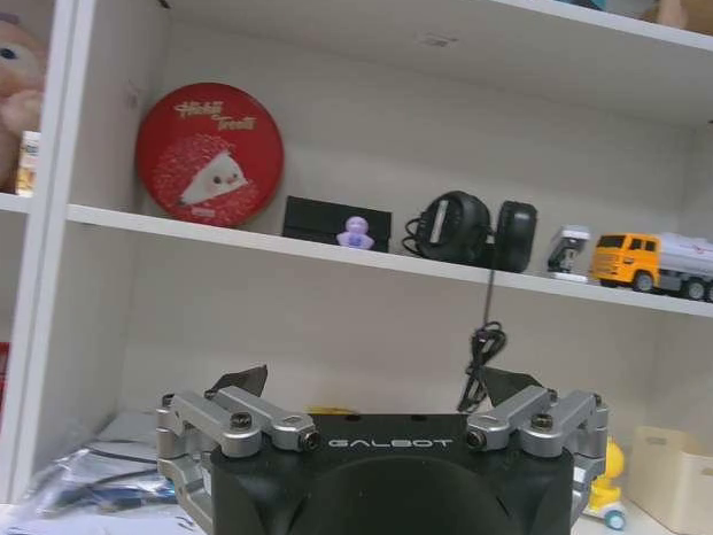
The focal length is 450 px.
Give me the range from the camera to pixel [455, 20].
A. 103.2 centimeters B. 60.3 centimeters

B

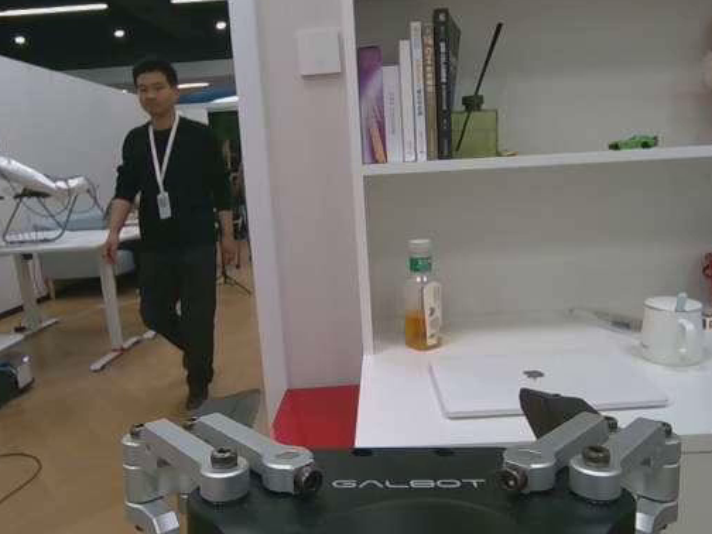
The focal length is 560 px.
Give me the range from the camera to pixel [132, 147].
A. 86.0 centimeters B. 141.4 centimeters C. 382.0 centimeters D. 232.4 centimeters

D

